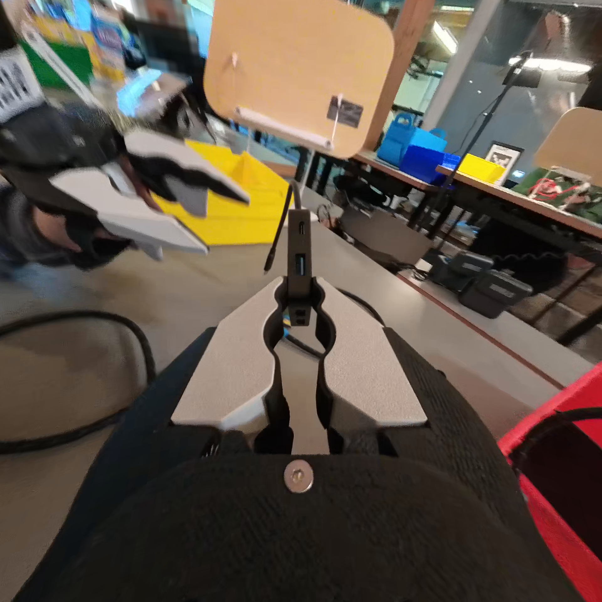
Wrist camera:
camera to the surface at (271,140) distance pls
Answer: The estimated depth of the surface at (271,140) from the camera is 143.7 in.
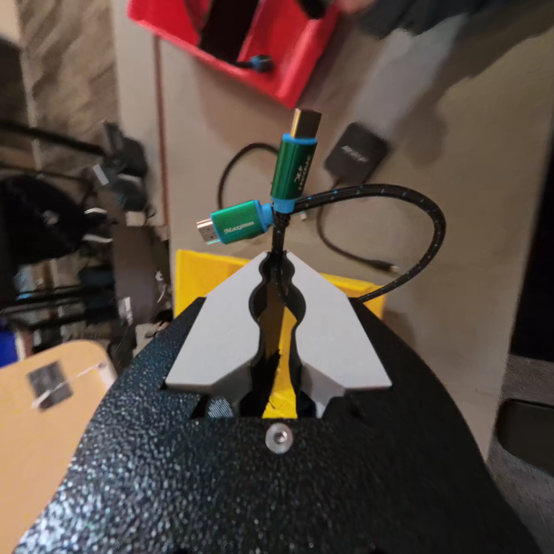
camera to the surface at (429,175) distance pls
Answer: The estimated depth of the surface at (429,175) from the camera is 10.4 in.
